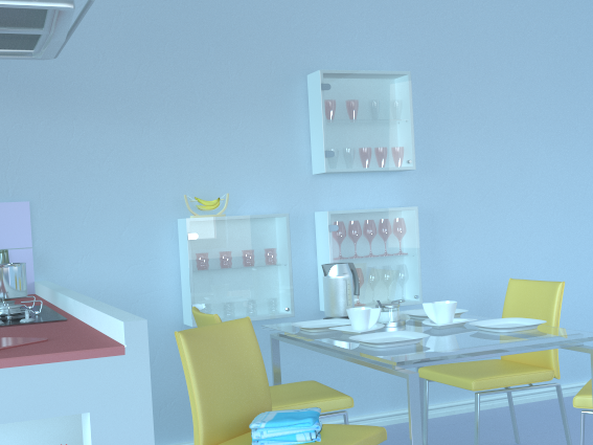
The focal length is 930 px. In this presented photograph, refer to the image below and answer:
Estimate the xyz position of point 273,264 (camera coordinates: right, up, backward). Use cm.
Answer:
(-10, -18, -399)

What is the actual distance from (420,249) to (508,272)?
0.52 meters

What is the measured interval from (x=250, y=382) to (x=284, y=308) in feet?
4.00

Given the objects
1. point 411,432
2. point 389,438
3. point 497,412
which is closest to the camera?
point 411,432

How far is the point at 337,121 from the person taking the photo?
13.5 ft

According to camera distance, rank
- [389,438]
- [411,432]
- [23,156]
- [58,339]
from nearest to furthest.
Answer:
[58,339] → [411,432] → [23,156] → [389,438]

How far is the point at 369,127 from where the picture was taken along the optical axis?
13.7ft

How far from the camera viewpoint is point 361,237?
4.14 metres

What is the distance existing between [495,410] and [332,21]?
2.03 m

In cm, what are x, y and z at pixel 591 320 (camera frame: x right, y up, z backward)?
(155, -52, -478)

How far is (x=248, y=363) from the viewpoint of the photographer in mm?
2812

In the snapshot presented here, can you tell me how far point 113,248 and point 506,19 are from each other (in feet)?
7.37

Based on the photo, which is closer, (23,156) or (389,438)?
(23,156)

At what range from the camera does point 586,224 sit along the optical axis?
477cm

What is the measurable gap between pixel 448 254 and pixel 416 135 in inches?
23.6

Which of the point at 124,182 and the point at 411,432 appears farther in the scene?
the point at 124,182

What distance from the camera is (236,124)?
162 inches

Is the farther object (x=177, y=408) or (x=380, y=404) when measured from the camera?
(x=380, y=404)

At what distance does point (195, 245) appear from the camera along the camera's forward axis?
3876mm

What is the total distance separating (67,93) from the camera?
152 inches

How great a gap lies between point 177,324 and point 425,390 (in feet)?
3.62

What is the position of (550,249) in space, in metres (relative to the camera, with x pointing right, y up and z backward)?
(1.31, -0.14, -4.69)

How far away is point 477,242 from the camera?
14.9ft
